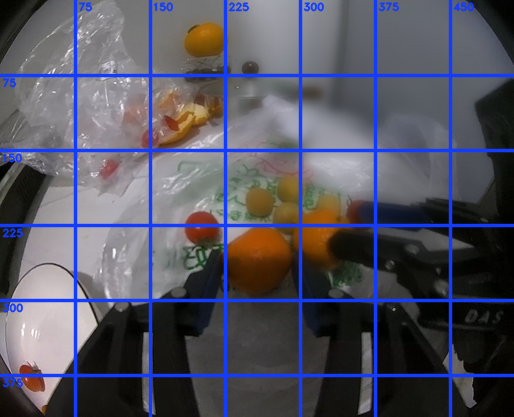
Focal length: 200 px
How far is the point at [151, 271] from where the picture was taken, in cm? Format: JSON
{"answer_cm": 12.8}
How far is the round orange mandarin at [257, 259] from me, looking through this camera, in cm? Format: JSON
{"answer_cm": 10.6}
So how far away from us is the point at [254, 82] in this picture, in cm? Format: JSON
{"answer_cm": 27.4}
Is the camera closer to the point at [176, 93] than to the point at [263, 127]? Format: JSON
{"answer": false}
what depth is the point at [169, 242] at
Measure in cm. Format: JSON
{"answer_cm": 14.9}
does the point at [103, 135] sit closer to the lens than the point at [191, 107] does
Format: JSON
{"answer": true}
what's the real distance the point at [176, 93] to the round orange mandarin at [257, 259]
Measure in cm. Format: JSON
{"answer_cm": 35.3}
